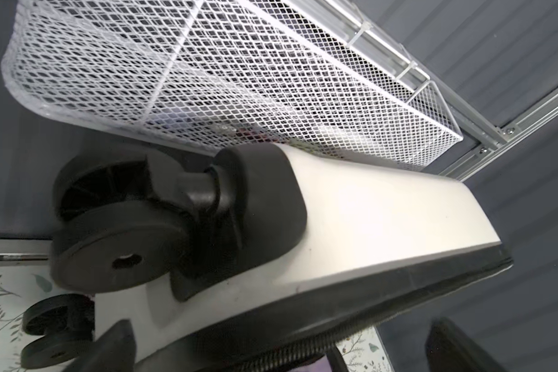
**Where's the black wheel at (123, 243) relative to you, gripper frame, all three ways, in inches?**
2.4 inches left, 0.1 inches up, 1.4 inches forward.

